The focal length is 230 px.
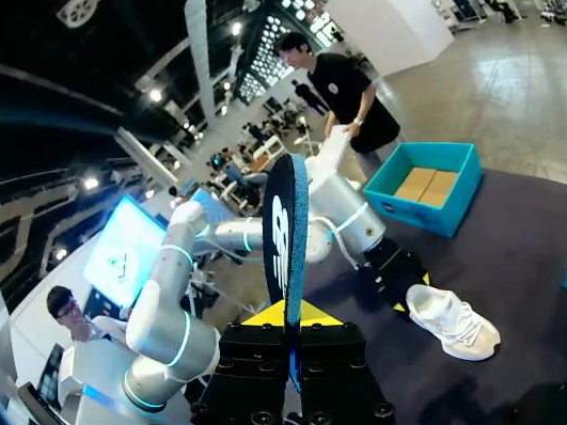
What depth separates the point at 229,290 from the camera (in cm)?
326.3

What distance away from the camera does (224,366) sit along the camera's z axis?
0.232 feet

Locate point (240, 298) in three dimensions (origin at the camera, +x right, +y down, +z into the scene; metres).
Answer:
(-0.585, 1.154, 2.843)

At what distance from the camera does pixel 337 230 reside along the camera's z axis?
0.468 meters

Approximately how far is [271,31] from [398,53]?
3978mm

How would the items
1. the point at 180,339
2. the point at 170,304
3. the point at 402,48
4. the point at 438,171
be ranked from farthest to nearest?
the point at 402,48 > the point at 438,171 > the point at 170,304 > the point at 180,339

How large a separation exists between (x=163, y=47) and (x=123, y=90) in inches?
55.06

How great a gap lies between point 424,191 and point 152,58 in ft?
19.508

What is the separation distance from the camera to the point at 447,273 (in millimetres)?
491

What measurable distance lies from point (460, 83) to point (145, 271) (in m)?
4.915

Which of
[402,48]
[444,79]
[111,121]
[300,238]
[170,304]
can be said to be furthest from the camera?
[111,121]

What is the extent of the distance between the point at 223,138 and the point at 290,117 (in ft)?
7.439

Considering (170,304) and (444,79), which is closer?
(170,304)

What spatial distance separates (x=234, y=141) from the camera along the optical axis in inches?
269.34

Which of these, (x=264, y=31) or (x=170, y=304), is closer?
(x=170, y=304)

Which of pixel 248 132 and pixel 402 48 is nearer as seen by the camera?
pixel 402 48

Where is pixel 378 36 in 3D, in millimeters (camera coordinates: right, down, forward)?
(2285, -4413, 3949)

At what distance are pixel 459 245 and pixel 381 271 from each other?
31.5 centimetres

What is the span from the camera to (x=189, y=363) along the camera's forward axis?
1.045 feet

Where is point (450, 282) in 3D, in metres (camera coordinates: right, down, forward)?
(0.454, 0.190, 0.470)

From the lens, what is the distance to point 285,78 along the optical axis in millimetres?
6422

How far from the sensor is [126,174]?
5.650 metres

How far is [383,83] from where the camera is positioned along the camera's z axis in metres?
4.747
